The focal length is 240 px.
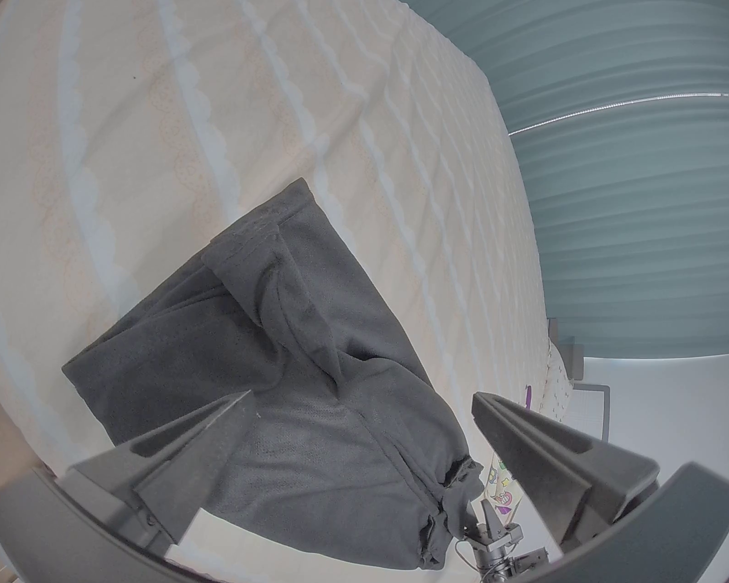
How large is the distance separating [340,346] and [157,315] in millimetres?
110

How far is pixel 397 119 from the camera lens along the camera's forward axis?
24.4cm

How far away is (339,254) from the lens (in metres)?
0.161

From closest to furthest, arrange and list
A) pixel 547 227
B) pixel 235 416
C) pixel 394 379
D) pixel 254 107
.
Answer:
pixel 235 416 → pixel 254 107 → pixel 394 379 → pixel 547 227

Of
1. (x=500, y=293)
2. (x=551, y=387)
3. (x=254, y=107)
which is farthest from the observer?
(x=551, y=387)

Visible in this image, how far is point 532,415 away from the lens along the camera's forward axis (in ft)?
0.209

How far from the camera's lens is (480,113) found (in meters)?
0.549

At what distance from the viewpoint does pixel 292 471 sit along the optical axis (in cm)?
13.1

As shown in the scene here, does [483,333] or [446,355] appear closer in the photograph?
[446,355]

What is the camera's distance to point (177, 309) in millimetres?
94

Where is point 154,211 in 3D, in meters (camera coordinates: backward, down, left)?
(-0.093, -0.040, 0.108)

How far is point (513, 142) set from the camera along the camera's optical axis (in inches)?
43.66

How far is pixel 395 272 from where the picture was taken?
0.735 ft

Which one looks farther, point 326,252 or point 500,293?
point 500,293

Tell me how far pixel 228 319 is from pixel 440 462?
31.6cm

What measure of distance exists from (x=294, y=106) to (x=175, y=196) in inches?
4.56

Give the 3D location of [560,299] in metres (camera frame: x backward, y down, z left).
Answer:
(-1.413, 0.065, -1.411)

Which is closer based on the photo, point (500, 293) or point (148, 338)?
point (148, 338)

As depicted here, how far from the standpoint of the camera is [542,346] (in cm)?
103.8

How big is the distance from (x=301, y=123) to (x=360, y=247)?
0.111m

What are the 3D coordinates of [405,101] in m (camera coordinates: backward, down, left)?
(-0.263, -0.257, -0.056)

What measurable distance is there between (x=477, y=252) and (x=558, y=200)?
51.62 inches

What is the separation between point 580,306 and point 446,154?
69.70 inches
